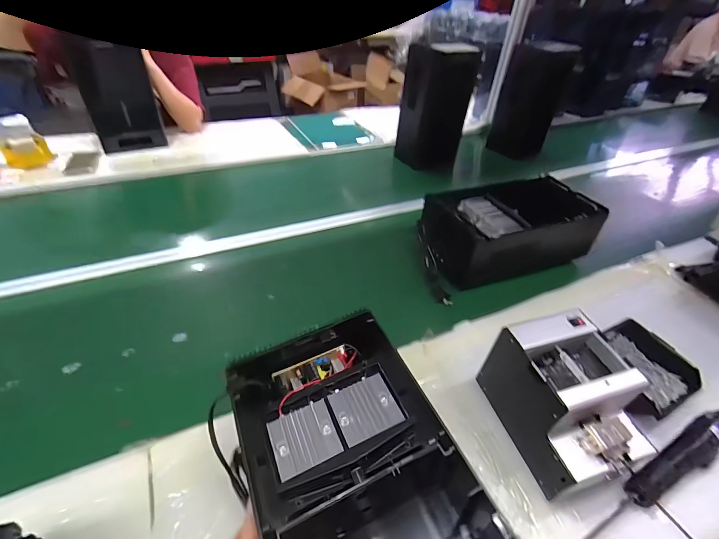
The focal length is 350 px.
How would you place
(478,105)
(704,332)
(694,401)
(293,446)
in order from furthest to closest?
(478,105)
(704,332)
(694,401)
(293,446)

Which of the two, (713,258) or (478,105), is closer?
(713,258)

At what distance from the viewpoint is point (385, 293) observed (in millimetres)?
762

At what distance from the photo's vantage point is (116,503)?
420mm

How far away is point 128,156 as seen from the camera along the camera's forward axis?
3.774 ft

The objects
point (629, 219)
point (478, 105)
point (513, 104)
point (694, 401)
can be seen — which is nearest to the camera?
point (694, 401)

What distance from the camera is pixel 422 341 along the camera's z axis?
63.5 centimetres

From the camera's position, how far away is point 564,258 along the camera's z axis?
780 mm

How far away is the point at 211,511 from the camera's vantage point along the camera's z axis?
0.414 meters

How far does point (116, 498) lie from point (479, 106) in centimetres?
179.4

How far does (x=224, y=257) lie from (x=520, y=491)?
2.270 ft

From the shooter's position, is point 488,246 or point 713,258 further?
point 713,258

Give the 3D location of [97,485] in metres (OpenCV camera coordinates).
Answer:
(-0.322, 0.264, 0.434)

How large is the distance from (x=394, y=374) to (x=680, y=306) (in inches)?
26.96

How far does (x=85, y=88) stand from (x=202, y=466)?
1144mm

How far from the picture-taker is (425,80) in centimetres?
104.0

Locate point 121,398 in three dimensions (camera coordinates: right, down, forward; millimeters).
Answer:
(-378, 204, 563)

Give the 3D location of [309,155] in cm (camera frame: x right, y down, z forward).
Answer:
(-17.5, -40.0, 123.6)

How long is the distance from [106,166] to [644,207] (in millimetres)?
1740

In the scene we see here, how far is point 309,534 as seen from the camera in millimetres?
388

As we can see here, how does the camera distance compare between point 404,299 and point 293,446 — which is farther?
point 404,299

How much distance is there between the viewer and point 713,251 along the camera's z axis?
880 millimetres

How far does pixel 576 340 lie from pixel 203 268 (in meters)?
0.706
